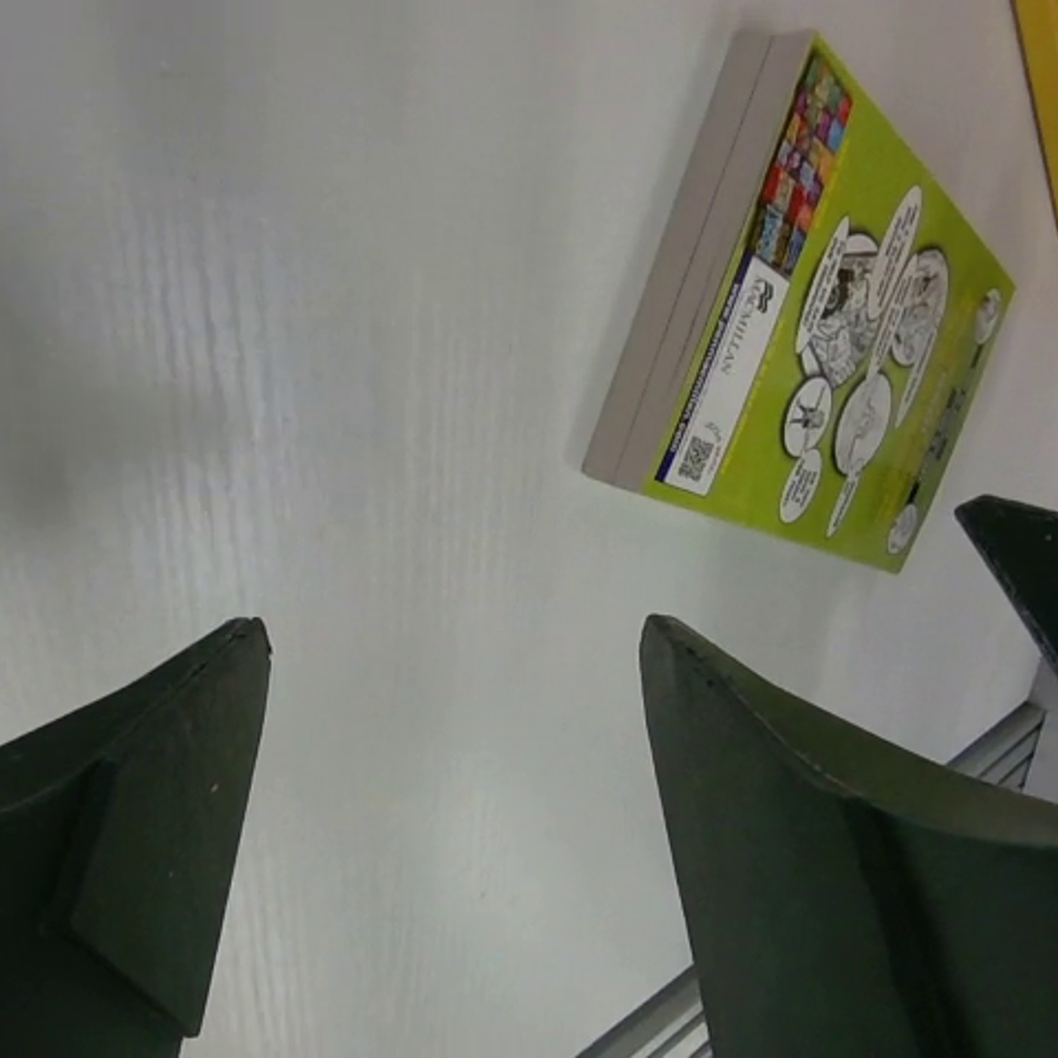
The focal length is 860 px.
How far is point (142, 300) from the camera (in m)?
0.163
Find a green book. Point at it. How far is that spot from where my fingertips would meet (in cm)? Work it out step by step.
Where the fingertips would meet: at (451, 641), depth ≈ 14.9 cm
Green book: at (823, 307), depth ≈ 26.6 cm
Ahead = object depth − fingertip depth = 26.6 − 14.9 = 11.7 cm
Right of the fingertips ≈ 11.6 cm
Down from the fingertips ≈ -8.8 cm
Straight-line distance = √(ahead² + right² + down²) = √(11.7² + 11.6² + (-8.8)²) = 18.7 cm
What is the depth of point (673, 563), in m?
0.301
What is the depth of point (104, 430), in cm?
16.6
